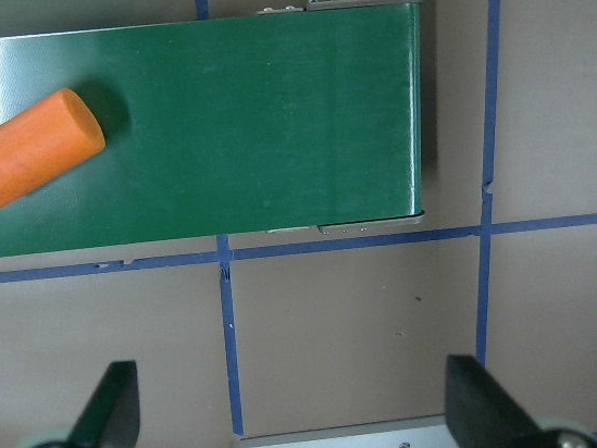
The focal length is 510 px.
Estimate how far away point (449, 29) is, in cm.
41.4
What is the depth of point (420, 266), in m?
0.464
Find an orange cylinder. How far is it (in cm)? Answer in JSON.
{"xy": [51, 137], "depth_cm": 32.5}
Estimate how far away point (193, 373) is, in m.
0.474
